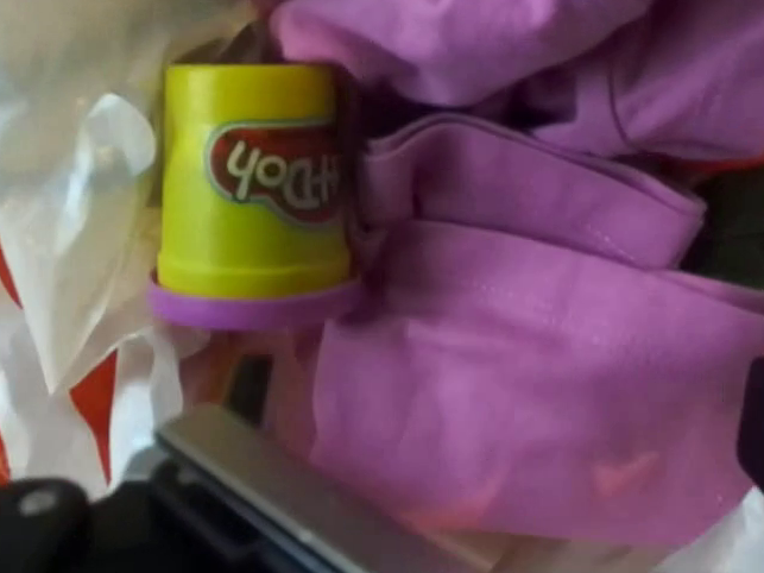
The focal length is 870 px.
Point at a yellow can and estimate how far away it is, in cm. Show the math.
Pixel: (256, 249)
Endpoints: (253, 65), (253, 300)
Size in pixels = 300 - 65 = 235 px
Real size ≈ 4.7 cm
Distance from the camera = focal length · real size / size in pixels = 870 · 4.7 / 235 = 17.4 cm
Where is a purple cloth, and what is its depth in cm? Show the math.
Pixel: (536, 361)
Endpoints: (528, 533), (640, 173)
Size in pixels = √((640 - 528)² + (533 - 173)²) = 377 px
Real size ≈ 8.3 cm
Distance from the camera = focal length · real size / size in pixels = 870 · 8.3 / 377 = 19.2 cm
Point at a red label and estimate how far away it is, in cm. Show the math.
Pixel: (272, 159)
Endpoints: (209, 173), (339, 173)
Size in pixels = 339 - 209 = 130 px
Real size ≈ 2.7 cm
Distance from the camera = focal length · real size / size in pixels = 870 · 2.7 / 130 = 18.1 cm
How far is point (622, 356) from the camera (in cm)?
18.0
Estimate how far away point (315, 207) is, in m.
0.18
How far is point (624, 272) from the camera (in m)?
0.18
